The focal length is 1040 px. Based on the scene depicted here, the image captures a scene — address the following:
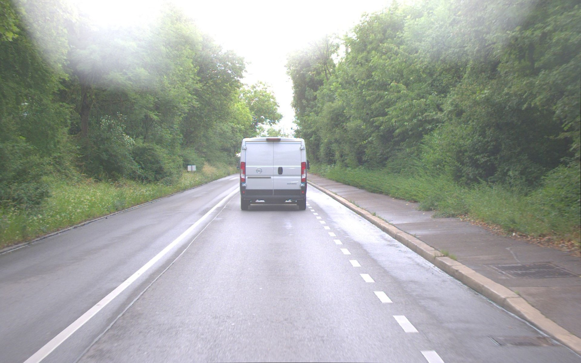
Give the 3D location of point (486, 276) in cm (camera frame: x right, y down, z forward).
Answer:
(256, 128, 1343)

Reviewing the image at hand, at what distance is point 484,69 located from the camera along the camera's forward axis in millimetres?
32530

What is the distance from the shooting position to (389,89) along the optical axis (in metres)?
42.2

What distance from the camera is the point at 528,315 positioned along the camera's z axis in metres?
10.4

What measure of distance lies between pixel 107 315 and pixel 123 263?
5.82 metres

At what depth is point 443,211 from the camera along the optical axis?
26965mm

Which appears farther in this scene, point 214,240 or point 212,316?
point 214,240

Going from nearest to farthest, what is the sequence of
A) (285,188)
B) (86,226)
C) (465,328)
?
(465,328), (86,226), (285,188)

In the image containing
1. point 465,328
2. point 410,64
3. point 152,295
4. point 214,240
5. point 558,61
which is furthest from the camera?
point 410,64

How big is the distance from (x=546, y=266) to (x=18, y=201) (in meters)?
13.5

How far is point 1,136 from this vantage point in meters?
25.1

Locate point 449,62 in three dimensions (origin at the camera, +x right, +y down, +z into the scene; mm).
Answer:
(4821, -3443, 31128)

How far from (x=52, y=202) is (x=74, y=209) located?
9.26 feet

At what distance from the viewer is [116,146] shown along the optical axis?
46.9 meters

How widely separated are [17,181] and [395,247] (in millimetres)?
9842

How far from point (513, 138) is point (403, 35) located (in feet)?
53.5

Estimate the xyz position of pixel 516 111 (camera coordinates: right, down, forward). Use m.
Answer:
(5.60, -1.63, 25.52)

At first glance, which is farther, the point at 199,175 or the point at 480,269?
the point at 199,175

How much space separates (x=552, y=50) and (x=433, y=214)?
9.51m

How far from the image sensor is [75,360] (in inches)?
325

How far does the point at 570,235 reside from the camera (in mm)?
16539

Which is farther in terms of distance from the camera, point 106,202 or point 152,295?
point 106,202

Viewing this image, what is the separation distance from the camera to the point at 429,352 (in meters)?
8.73
